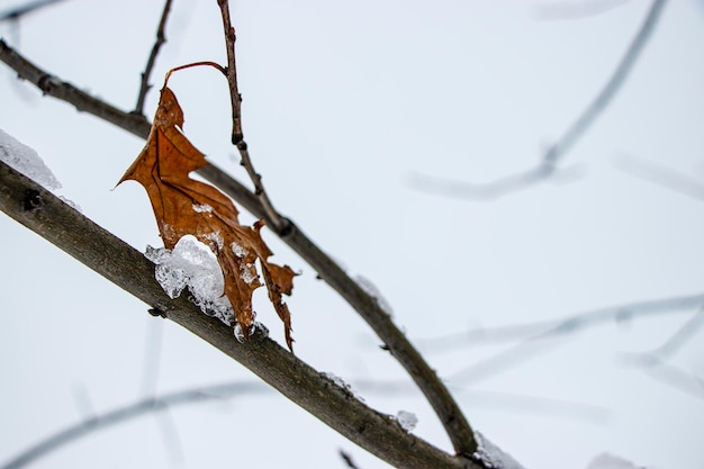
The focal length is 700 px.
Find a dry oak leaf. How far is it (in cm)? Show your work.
Position in the image: (206, 215)
Edges: (150, 134), (291, 350)
Size in pixels = sqrt((291 - 150)^2 + (350 - 134)^2) = 258 px
Physical size: about 9.9 cm
Depth = focal length * physical size / size in pixels = 700 * 9.9 / 258 = 26.9 cm
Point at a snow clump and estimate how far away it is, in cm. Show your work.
Position in the image: (192, 276)
Edges: (147, 246), (234, 316)
Size in pixels = sqrt((234 - 147)^2 + (316 - 246)^2) = 112 px
Physical size: about 4.1 cm
Depth = focal length * physical size / size in pixels = 700 * 4.1 / 112 = 25.6 cm
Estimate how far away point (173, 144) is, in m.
0.263
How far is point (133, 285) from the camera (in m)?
0.256
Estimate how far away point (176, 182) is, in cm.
27.0
